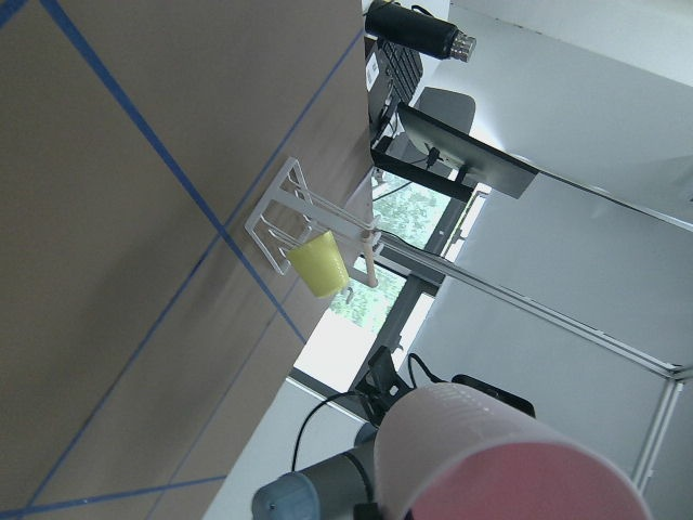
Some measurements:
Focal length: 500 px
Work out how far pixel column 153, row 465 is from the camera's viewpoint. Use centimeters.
I'd estimate 82.8 centimeters.
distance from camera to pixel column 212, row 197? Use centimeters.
Close to 62.1 centimeters.
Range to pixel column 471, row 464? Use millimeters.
I'd estimate 192 millimeters.
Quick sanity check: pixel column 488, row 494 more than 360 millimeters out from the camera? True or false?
false
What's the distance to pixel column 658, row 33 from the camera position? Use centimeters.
It's roughly 209.6 centimeters from the lens.
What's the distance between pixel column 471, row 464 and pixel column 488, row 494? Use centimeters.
I get 1.4 centimeters.
